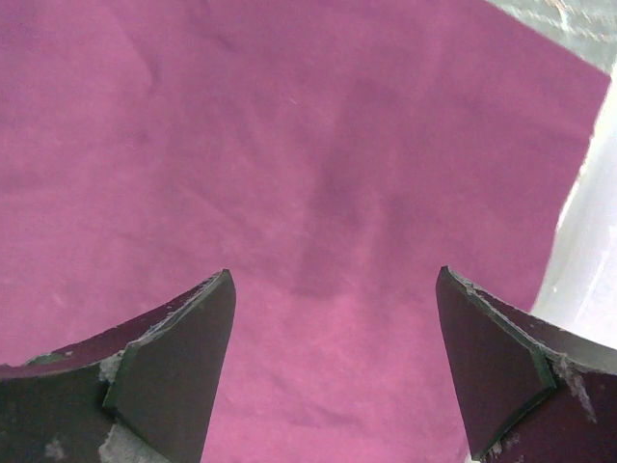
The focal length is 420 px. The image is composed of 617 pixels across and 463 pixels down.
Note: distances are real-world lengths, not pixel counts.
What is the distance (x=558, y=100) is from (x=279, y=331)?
212 mm

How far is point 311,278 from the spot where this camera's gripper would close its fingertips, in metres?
0.084

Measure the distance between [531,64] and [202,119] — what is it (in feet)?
0.606

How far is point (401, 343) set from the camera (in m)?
0.250

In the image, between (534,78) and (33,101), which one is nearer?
(33,101)

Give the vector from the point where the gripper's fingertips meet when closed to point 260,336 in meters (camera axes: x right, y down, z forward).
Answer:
(-0.036, 0.041, 0.085)

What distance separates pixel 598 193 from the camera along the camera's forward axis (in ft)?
0.836

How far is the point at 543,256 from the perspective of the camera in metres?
0.255

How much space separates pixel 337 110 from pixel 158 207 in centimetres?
10.3

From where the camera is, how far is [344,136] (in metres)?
0.220

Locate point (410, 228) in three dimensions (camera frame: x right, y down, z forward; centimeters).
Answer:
(5.9, -0.2, 23.6)

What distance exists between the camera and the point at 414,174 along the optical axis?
230mm

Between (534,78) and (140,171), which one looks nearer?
(140,171)

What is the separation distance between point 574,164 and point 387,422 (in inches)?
7.84

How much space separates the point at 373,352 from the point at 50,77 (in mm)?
216

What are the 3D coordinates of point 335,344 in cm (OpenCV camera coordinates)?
(1.6, 6.6, 24.3)

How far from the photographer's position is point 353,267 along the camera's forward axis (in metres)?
0.235

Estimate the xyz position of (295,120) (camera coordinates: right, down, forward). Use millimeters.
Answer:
(-6, -57, 214)

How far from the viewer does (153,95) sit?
0.662ft

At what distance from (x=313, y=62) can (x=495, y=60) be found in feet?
0.337

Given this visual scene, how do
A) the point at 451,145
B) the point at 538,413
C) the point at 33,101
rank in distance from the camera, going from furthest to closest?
the point at 451,145 → the point at 33,101 → the point at 538,413

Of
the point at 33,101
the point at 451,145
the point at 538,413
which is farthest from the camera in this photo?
the point at 451,145

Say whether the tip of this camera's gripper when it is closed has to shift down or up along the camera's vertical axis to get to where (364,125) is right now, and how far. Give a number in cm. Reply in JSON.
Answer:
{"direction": "up", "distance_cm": 7.3}

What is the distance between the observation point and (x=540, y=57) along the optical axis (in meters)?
0.229

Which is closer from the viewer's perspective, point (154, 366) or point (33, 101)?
point (154, 366)

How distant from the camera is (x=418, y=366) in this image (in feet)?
0.837

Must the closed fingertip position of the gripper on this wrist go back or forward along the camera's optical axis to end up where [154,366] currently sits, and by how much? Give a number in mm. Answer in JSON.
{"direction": "back", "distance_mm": 62}
